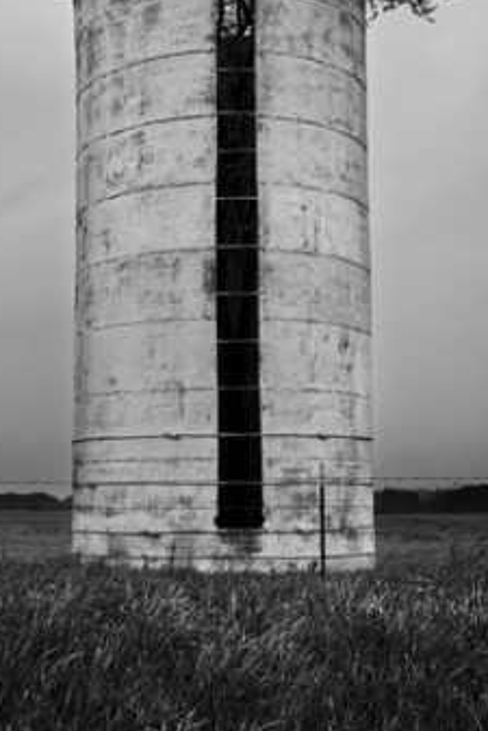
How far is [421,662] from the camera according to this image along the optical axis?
5523mm

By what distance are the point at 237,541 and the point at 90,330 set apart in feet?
10.6

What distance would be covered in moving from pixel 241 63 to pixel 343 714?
10066mm

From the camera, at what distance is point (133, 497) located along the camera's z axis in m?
12.1

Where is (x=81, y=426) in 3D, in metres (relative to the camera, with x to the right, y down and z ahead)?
(-2.05, 0.77, 13.00)

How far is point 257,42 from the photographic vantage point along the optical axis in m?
12.7

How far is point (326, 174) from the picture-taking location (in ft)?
41.9

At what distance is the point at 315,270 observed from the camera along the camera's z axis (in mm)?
12443

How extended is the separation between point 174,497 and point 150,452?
0.60 metres

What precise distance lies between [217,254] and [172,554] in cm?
362

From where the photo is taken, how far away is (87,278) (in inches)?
515

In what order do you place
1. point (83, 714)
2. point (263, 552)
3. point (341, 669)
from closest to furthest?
point (83, 714) < point (341, 669) < point (263, 552)

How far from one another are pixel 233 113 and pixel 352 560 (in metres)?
5.63

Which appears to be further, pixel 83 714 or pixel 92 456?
pixel 92 456

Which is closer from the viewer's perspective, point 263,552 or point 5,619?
point 5,619

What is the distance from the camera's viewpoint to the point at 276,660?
538cm

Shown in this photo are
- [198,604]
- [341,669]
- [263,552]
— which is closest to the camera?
[341,669]

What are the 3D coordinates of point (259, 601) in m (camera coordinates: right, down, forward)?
(0.10, 1.56, 6.80)

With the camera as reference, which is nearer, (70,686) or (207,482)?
(70,686)

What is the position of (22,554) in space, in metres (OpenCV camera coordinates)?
(-2.99, 2.55, 13.91)

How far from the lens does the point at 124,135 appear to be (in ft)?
41.8

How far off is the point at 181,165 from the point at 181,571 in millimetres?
4808

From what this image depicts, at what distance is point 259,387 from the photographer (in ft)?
39.9
